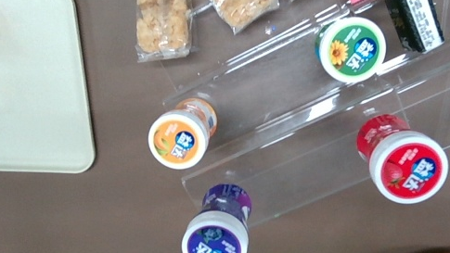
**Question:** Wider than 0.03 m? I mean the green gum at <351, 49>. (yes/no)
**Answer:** Yes

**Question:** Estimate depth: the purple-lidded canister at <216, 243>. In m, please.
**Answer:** Approx. 0.295 m

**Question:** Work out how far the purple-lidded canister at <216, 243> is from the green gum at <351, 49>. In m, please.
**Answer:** Approx. 0.198 m

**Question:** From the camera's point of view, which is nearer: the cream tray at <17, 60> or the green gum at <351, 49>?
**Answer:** The green gum

